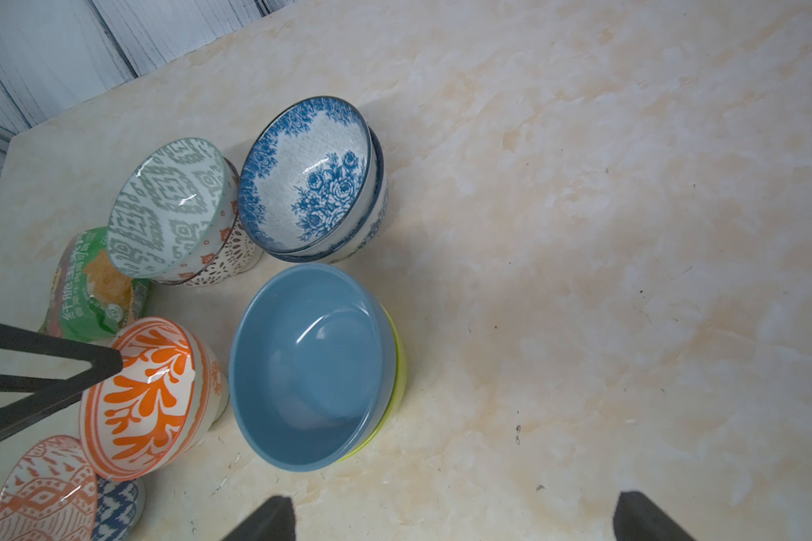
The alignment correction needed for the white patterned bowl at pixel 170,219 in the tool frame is 249 mm left and 21 mm up.
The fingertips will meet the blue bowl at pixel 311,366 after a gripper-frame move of 103 mm left, 59 mm down and 135 mm forward.
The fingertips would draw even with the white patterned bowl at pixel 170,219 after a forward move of 228 mm.
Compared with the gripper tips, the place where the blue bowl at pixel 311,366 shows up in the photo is higher.
